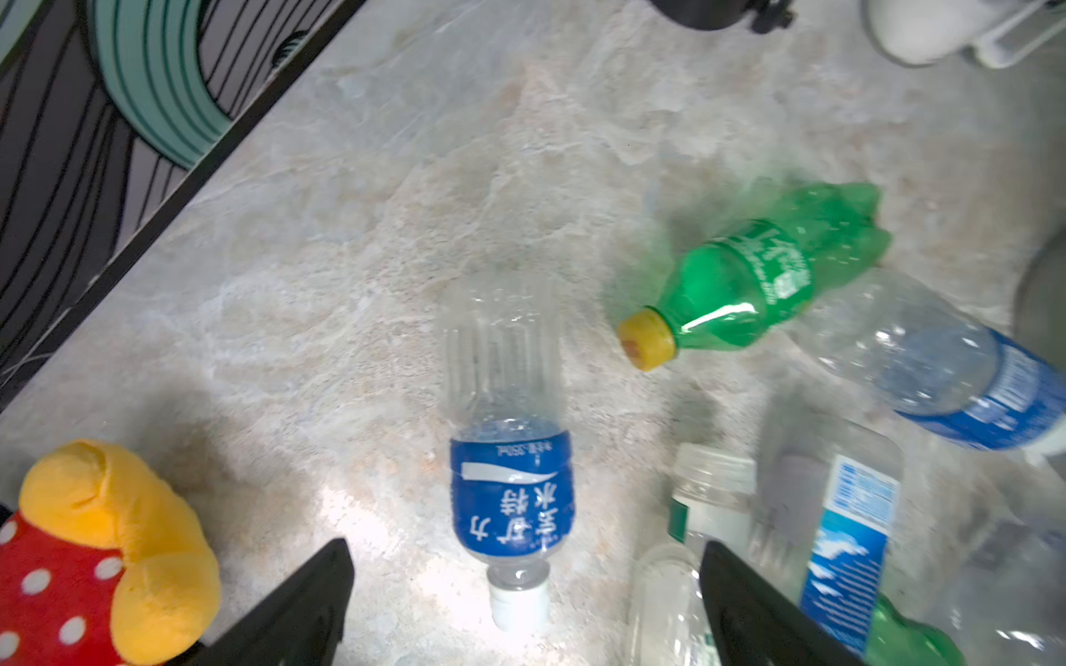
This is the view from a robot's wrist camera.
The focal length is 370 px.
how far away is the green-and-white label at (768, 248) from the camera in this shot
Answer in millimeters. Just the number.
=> 193
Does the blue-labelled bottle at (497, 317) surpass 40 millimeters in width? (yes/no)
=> Yes.
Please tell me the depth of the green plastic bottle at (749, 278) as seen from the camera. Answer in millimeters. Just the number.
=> 191
